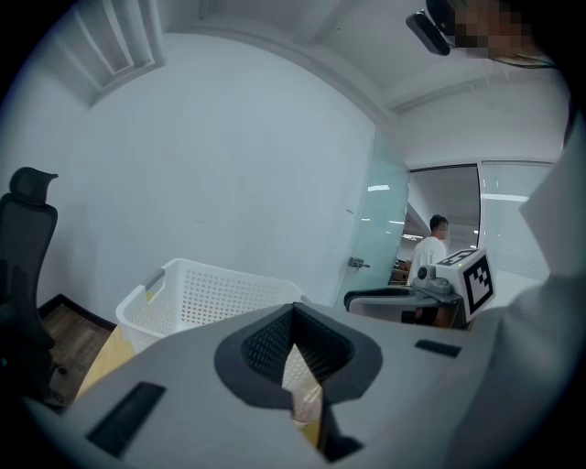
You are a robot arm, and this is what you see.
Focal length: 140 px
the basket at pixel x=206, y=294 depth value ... 35.4 centimeters
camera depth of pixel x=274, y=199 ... 86.7 centimeters
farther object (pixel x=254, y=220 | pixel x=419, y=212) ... Pixel x=419, y=212
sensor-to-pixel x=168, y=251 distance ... 63.3 centimeters
